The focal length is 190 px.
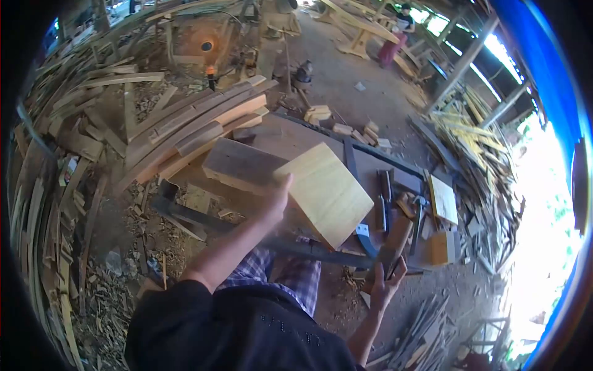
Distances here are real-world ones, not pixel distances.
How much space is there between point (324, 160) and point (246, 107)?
0.355 m

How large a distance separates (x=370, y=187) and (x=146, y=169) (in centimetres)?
78.1

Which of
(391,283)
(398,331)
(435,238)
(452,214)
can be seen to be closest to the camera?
(391,283)

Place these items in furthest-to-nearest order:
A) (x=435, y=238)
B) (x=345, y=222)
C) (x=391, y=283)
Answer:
(x=435, y=238)
(x=345, y=222)
(x=391, y=283)

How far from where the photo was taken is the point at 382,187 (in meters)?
0.686

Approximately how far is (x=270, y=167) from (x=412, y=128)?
2.429 meters

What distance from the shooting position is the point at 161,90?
4.375ft

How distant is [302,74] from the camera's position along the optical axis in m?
1.637

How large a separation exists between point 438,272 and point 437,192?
1239mm

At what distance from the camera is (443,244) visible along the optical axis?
0.625m

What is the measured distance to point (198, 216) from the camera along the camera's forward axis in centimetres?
55.3

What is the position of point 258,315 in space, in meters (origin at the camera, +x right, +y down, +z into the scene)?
(-0.054, 0.182, 0.221)

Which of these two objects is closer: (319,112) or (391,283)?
(391,283)

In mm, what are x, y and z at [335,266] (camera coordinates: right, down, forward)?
(269, 554, 1209)

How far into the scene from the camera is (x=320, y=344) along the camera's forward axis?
0.225 metres

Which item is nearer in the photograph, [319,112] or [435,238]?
[435,238]

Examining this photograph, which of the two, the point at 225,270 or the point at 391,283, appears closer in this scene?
the point at 225,270

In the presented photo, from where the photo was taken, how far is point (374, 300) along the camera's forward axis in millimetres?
359

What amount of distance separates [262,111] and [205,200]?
753mm

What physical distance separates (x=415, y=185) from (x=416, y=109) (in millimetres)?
2579

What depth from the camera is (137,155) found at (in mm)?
445

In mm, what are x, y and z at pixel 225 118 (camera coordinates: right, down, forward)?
(-244, -231, 586)

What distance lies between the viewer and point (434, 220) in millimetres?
711
